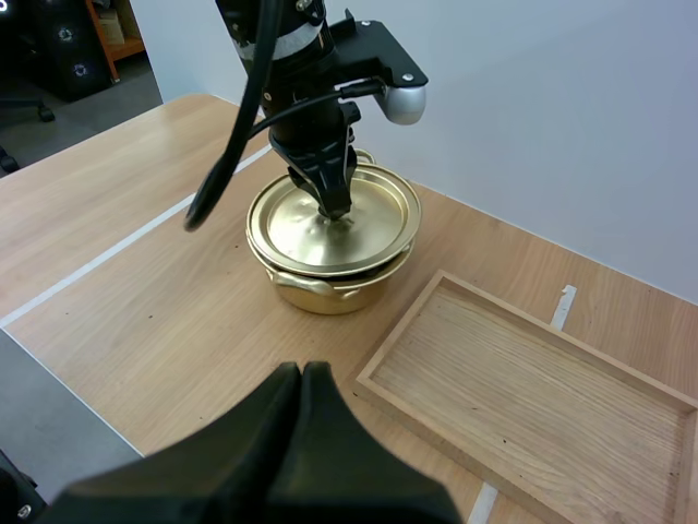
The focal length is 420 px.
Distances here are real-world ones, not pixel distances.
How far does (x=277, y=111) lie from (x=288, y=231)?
5.18 inches

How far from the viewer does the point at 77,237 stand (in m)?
0.483

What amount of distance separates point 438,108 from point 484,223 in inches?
6.03

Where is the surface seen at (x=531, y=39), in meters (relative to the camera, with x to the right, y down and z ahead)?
(0.170, -0.216, 0.400)

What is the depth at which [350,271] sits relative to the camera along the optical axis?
36.2cm

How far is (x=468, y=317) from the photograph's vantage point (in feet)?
1.405

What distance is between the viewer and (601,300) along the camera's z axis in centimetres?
46.3

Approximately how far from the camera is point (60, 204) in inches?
20.45

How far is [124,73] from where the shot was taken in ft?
7.349

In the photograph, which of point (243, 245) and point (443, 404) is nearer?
point (443, 404)

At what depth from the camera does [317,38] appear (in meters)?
0.265

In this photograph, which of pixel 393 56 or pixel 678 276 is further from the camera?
pixel 678 276

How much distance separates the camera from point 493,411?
36.2 cm

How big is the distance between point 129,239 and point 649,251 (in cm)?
58.6

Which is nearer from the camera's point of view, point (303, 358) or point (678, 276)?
point (303, 358)

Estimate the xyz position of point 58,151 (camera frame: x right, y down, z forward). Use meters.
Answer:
(-1.239, -0.482, 1.753)

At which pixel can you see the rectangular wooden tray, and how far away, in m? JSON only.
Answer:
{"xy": [524, 382], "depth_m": 0.382}

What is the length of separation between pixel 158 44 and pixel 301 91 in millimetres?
599
